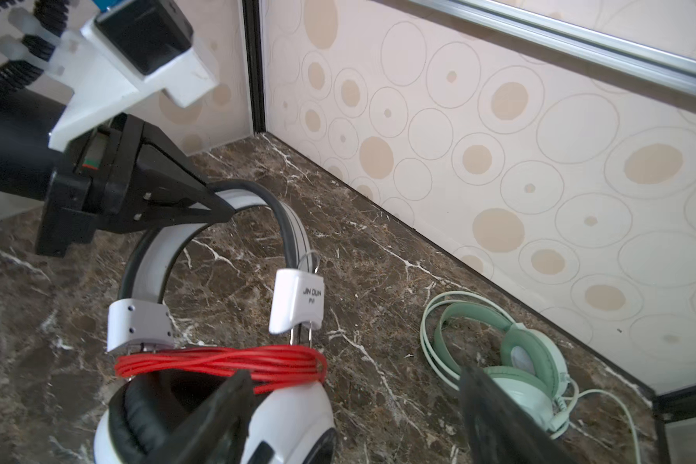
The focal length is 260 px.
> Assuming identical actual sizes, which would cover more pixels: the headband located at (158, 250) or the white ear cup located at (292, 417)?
The white ear cup.
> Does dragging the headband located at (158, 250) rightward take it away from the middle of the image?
No.
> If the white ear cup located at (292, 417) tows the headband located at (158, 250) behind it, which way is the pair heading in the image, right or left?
Right.
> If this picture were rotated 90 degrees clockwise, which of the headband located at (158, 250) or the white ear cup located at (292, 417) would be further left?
The white ear cup.
